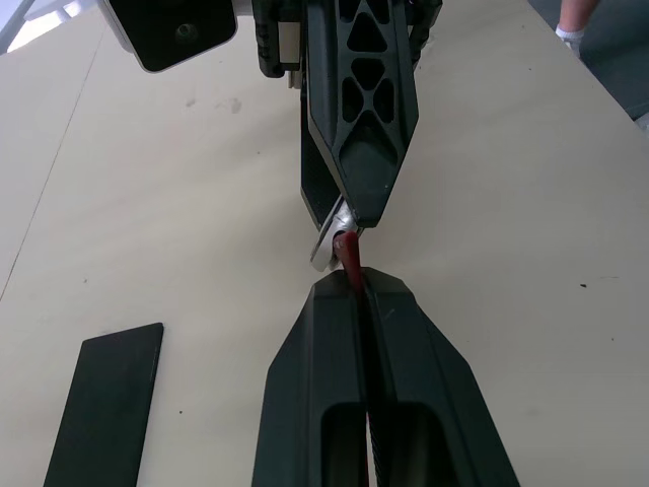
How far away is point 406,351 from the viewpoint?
6.6cm

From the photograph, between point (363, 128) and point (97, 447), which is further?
point (97, 447)

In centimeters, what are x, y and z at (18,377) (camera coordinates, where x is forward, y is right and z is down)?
(26.5, -20.4, 8.9)

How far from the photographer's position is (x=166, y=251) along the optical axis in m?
0.274

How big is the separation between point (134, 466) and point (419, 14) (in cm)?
22.8

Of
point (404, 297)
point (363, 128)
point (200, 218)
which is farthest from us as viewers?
point (200, 218)

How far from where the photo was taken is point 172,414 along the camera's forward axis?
20.6 cm

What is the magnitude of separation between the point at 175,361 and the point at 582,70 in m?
0.285

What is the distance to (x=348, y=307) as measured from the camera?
2.88 inches

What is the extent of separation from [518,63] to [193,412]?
27.9 centimetres

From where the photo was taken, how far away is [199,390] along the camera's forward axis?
20.7 centimetres

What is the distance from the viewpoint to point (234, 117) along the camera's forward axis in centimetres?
32.9

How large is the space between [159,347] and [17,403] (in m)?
0.111

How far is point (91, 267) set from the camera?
0.297 m

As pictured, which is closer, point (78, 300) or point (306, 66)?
point (306, 66)

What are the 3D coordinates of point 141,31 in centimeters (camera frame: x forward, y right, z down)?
(13.1, -6.0, -7.1)

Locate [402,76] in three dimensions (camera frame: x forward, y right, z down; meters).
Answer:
(0.104, 0.021, -0.044)

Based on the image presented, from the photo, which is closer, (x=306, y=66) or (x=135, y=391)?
(x=306, y=66)

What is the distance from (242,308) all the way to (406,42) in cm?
16.3

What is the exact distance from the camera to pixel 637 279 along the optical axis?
6.28 inches

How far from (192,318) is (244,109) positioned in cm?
18.2

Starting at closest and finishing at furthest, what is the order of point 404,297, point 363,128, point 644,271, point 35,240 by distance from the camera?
point 404,297, point 363,128, point 644,271, point 35,240

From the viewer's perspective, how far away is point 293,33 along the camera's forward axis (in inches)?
4.99
